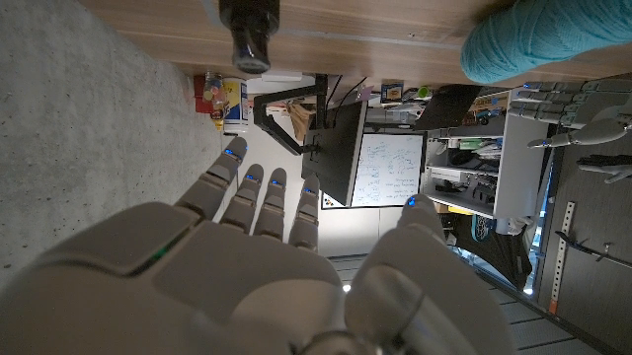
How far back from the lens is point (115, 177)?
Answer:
473 millimetres
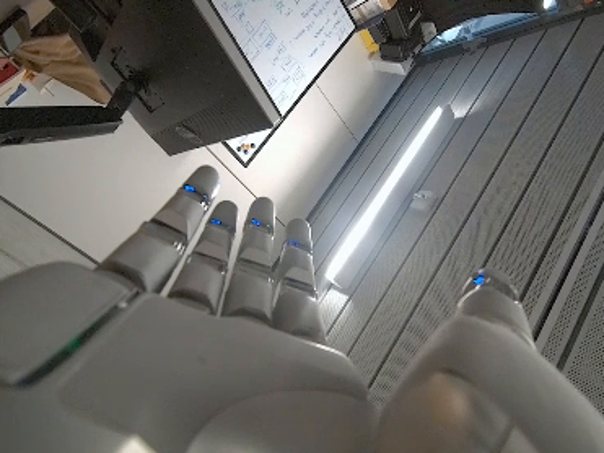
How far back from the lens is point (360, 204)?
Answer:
2376 millimetres
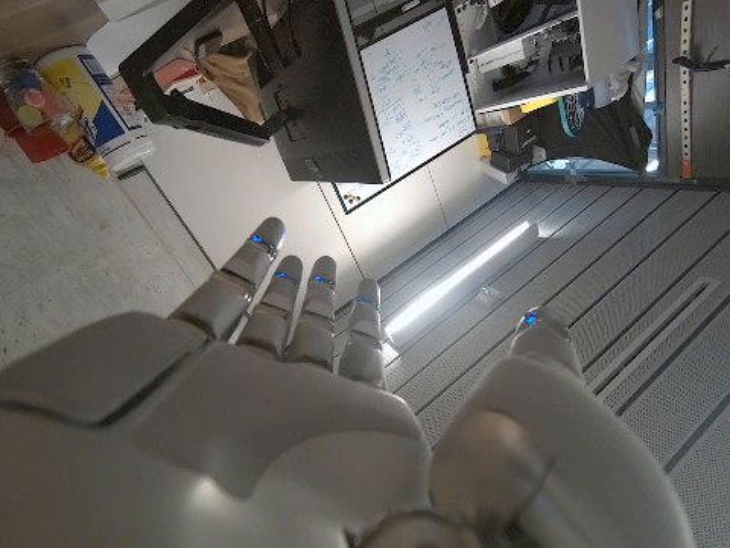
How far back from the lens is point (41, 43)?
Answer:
635 millimetres
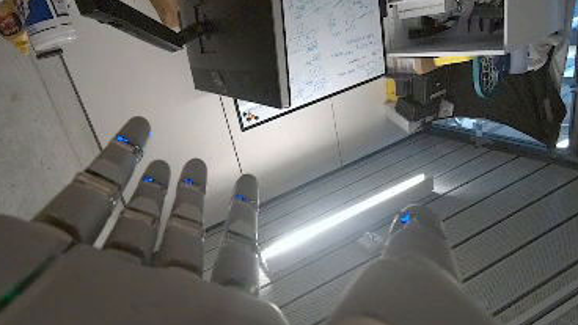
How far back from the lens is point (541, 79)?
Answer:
2347 millimetres
